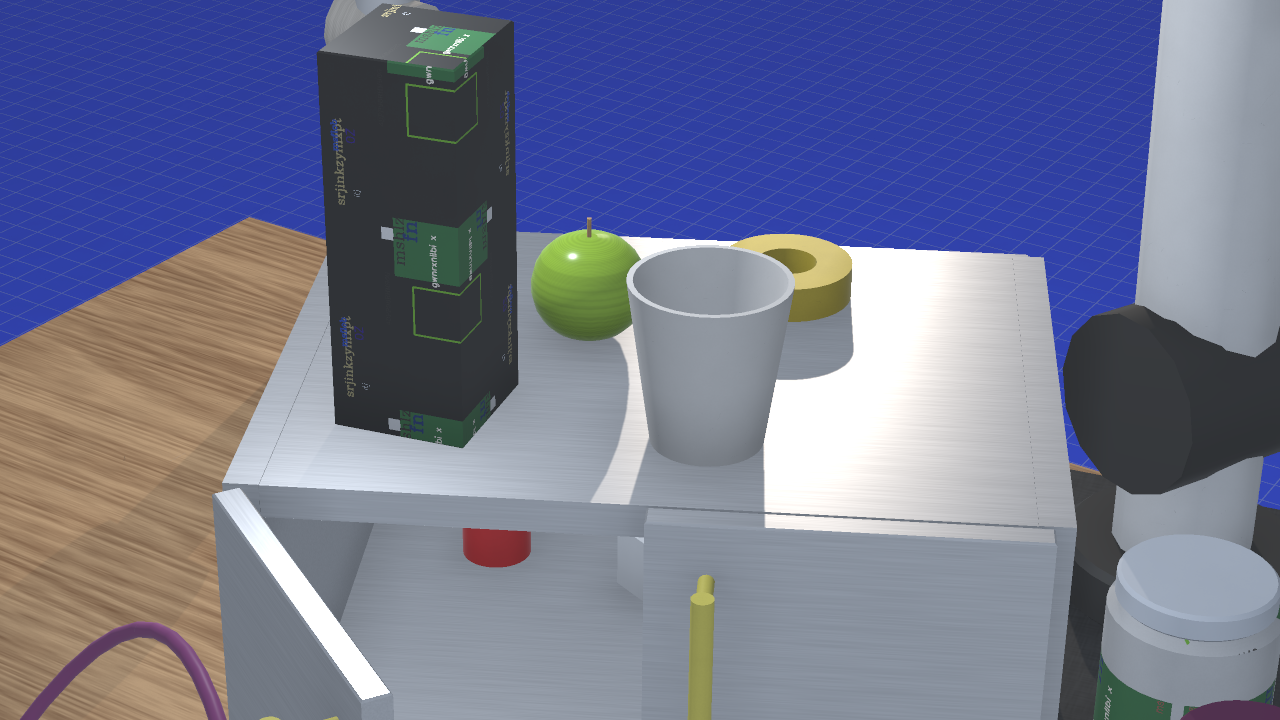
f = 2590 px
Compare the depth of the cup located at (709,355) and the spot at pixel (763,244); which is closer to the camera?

The cup located at (709,355).

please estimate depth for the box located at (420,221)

Approx. 1.2 m.

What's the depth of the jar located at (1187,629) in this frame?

Approx. 1.3 m.

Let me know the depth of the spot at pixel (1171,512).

Approx. 1.4 m.

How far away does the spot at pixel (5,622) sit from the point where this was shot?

Approx. 1.5 m.

